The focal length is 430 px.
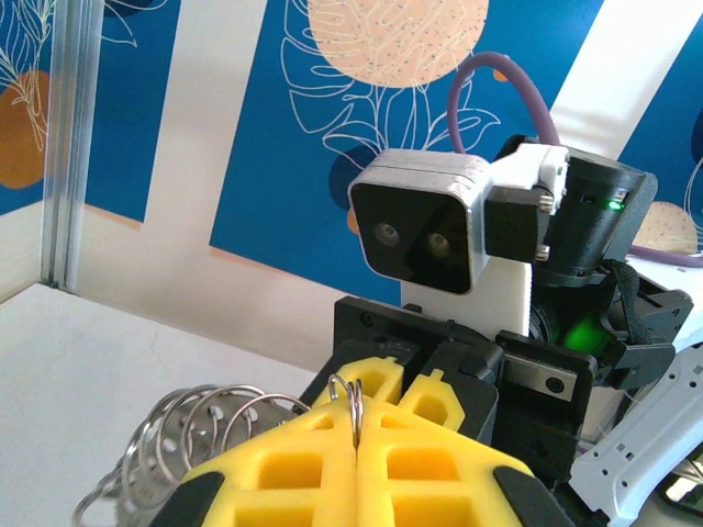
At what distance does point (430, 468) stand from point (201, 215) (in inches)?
26.59

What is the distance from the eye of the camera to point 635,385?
238 mm

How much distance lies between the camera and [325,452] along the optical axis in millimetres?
70

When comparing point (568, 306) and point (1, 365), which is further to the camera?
point (1, 365)

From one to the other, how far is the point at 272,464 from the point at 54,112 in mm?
719

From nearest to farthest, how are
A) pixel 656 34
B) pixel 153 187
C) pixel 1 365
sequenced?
pixel 1 365 < pixel 656 34 < pixel 153 187

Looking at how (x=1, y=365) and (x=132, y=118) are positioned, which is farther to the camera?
(x=132, y=118)

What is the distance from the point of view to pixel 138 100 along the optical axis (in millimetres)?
626

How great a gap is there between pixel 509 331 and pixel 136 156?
2.160ft

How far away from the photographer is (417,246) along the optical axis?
0.146 meters

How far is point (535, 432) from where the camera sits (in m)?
0.151

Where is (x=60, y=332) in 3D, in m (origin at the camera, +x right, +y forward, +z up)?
(-0.409, 0.601, -0.098)

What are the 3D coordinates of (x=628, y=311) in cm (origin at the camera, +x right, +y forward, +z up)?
(14.3, 22.2, -2.5)

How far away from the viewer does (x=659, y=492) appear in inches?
28.60

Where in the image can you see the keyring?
(354,405)

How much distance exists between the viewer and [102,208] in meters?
0.693

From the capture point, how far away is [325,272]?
71.4 cm

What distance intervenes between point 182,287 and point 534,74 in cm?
63.6
